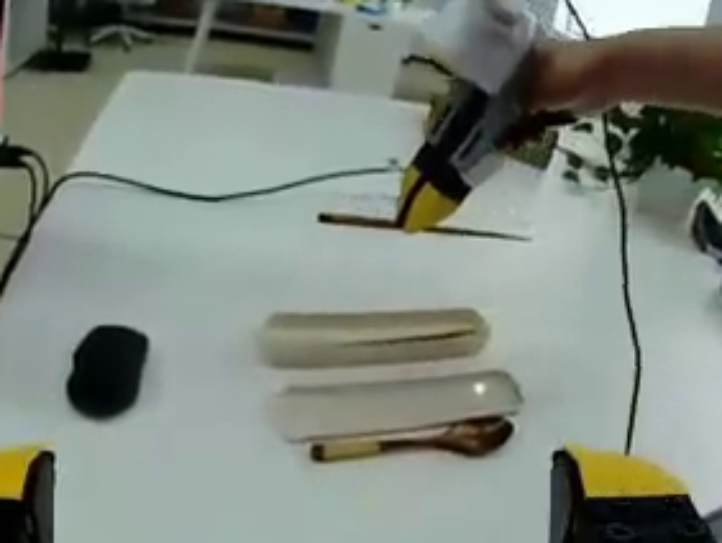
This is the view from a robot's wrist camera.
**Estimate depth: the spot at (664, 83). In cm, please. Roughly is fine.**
around 32 cm

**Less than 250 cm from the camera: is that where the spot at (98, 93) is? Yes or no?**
no

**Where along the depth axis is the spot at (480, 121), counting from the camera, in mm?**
around 375 mm

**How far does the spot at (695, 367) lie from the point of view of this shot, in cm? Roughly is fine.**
around 63 cm

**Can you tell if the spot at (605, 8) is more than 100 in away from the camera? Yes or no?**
yes

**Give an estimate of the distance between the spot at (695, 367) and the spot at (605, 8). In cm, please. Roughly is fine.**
around 420 cm

